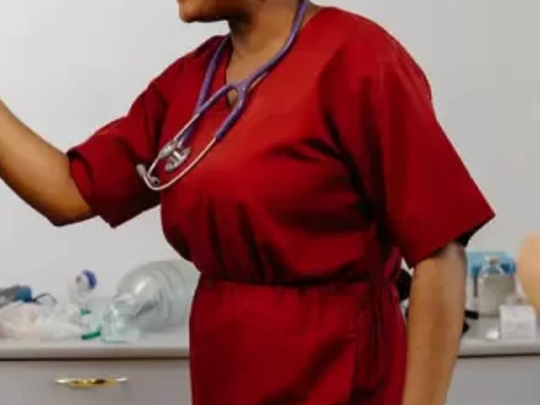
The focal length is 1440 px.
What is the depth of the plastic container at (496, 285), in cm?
291.0
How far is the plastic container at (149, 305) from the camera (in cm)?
287.1
